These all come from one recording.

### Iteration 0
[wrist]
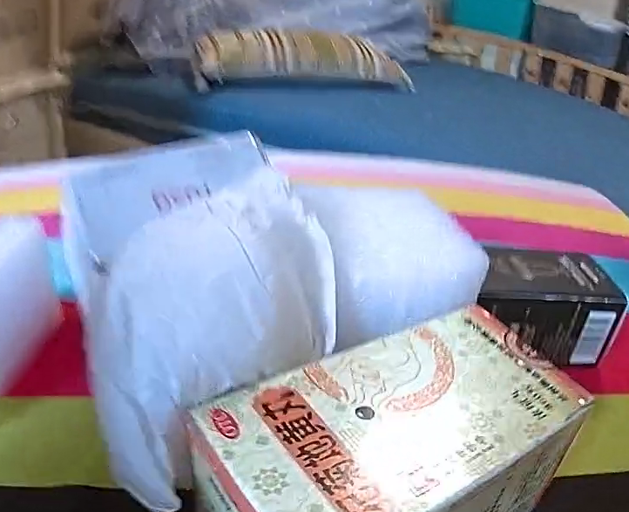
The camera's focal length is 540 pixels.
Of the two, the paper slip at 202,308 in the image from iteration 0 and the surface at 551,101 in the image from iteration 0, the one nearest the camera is the paper slip at 202,308 in the image from iteration 0.

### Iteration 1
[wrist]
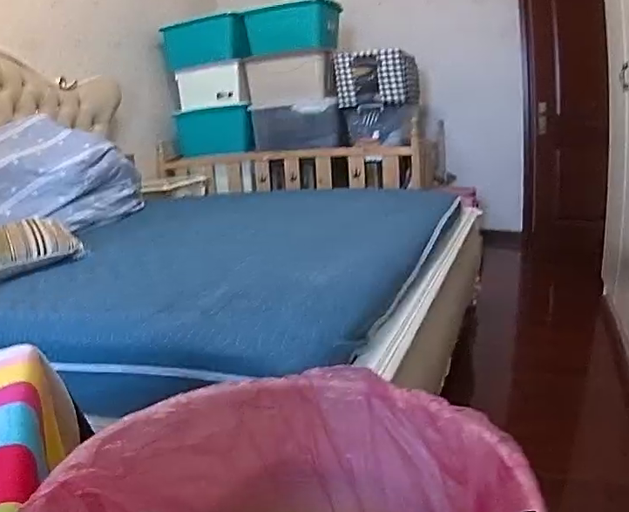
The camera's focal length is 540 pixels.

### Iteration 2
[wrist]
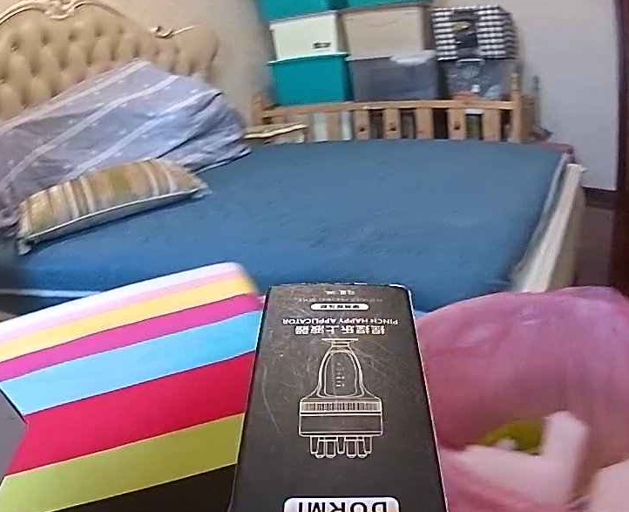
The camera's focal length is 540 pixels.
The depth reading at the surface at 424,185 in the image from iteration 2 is 1.38 meters.
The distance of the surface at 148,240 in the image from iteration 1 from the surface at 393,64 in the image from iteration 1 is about 2.06 meters.
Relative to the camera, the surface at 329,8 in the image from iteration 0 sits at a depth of 1.84 meters.
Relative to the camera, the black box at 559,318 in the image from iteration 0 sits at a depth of 0.20 meters.
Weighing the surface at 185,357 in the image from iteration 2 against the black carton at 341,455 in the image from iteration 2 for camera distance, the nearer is the black carton at 341,455 in the image from iteration 2.
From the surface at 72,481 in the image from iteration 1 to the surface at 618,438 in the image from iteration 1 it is 1.67 meters.
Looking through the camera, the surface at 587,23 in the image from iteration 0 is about 2.74 meters away.
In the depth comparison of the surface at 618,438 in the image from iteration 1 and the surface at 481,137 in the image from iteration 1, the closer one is the surface at 618,438 in the image from iteration 1.
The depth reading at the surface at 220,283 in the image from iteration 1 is 1.06 meters.
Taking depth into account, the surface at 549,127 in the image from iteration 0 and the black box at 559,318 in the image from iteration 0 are 1.25 meters apart.
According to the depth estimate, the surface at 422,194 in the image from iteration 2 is 1.30 meters from the camera.
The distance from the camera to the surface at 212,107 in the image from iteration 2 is 2.29 meters.
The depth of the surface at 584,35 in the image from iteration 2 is 3.32 meters.
